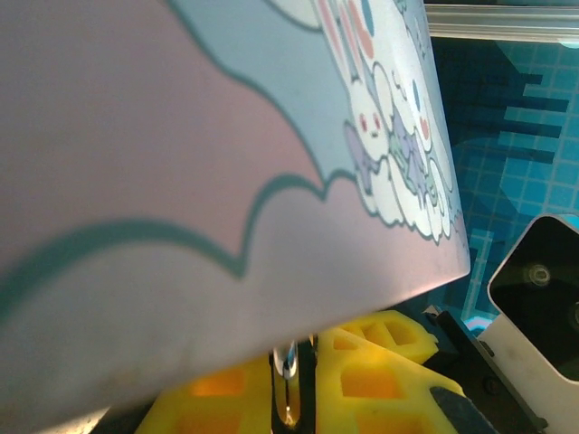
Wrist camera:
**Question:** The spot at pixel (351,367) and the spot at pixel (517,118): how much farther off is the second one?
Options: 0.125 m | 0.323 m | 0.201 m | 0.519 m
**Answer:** 0.519 m

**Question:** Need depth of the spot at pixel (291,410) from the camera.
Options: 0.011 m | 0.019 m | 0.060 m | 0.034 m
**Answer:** 0.060 m

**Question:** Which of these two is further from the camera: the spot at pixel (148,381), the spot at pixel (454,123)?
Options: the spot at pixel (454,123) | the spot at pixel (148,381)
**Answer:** the spot at pixel (454,123)

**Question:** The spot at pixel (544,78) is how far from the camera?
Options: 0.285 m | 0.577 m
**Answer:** 0.577 m

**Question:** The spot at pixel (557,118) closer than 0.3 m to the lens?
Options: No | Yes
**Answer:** No

